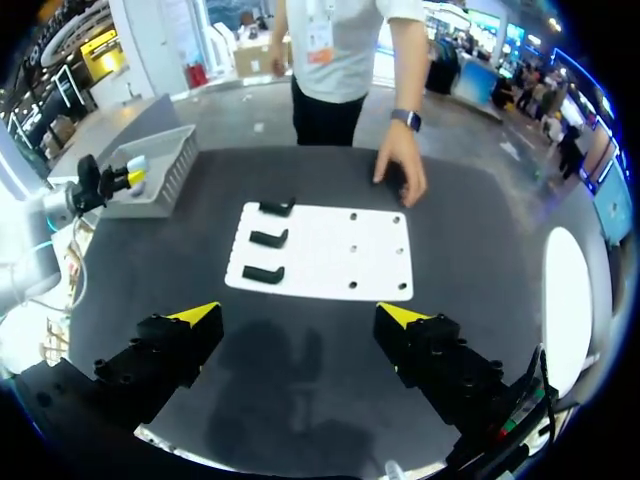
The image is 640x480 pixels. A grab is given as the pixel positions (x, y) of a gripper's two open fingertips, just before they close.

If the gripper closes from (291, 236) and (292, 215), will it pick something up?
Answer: No

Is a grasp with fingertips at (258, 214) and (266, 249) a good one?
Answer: No

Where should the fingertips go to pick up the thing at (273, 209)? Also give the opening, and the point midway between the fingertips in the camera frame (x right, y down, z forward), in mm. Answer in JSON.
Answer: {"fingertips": [[267, 197], [277, 228]], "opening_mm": 71, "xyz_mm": [-61, -38, 364]}

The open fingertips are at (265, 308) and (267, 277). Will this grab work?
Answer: No

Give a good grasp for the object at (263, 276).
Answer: [[264, 291], [266, 264]]

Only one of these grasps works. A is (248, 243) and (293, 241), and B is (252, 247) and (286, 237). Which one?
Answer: A

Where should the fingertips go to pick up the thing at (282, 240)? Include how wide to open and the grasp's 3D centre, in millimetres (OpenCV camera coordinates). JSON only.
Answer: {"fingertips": [[269, 255], [271, 231]], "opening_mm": 42, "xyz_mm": [-60, 15, 337]}

